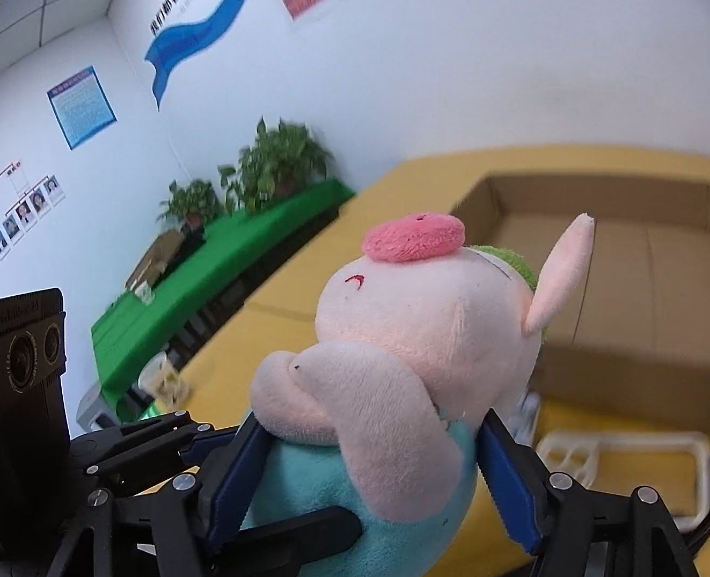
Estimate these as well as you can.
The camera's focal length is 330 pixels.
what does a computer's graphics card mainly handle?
drawing images for the screen

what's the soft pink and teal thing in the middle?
it's a plush toy that looks like a pig.

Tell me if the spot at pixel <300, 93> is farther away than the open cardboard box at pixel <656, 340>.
yes

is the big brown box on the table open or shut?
it's open at the top.

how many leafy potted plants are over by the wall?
two plants

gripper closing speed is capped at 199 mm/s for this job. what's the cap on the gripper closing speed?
it's capped at 199 mm/s.

